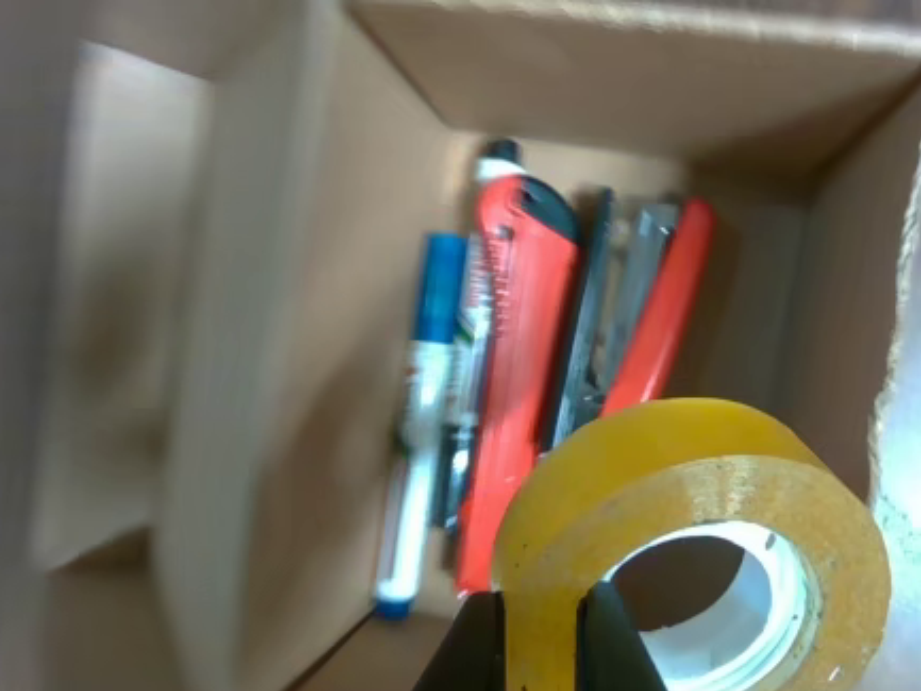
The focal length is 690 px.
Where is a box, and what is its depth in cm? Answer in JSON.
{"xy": [330, 105], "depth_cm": 16.8}
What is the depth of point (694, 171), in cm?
24.2
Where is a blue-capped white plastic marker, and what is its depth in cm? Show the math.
Position in the image: (447, 245)
Endpoints: (394, 616), (449, 233)
Size in pixels = sqrt((449 - 394)^2 + (616 - 233)^2) = 387 px
Actual size: about 14.1 cm
Distance = focal length * actual size / size in pixels = 690 * 14.1 / 387 = 25.1 cm
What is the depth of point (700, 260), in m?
0.232
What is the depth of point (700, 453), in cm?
8.7
